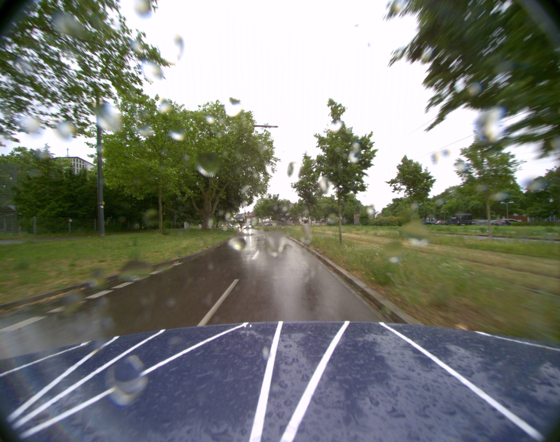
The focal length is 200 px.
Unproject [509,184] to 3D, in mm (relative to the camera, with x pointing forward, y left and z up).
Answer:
(11432, -13306, 2251)

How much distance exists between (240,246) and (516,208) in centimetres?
5876

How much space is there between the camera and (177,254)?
10.3m

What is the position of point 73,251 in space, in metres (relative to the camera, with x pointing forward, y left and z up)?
(8.72, 9.18, -1.28)

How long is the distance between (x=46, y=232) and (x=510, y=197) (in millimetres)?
71693

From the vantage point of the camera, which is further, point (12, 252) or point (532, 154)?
point (12, 252)

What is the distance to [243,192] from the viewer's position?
33.1m

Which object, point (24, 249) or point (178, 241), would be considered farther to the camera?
point (178, 241)

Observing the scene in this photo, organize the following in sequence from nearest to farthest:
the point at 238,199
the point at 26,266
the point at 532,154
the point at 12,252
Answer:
the point at 532,154, the point at 26,266, the point at 12,252, the point at 238,199

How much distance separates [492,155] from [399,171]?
17269 millimetres

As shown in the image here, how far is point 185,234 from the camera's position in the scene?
67.2 ft

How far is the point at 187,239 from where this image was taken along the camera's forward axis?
16732 mm

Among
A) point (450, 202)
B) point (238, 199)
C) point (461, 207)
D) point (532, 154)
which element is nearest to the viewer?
point (532, 154)

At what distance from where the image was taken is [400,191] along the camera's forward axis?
58.2 ft

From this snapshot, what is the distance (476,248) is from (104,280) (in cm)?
1619

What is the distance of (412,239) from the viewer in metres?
15.2

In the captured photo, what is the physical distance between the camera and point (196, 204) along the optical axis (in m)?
30.6

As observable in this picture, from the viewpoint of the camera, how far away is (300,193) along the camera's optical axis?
15.7m

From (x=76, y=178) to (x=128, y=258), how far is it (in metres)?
17.4

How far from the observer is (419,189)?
16734mm

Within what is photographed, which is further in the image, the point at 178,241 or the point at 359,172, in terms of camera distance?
the point at 178,241

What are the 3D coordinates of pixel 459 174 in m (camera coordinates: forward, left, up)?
(12.75, -11.58, 3.18)

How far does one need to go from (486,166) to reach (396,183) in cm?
1733
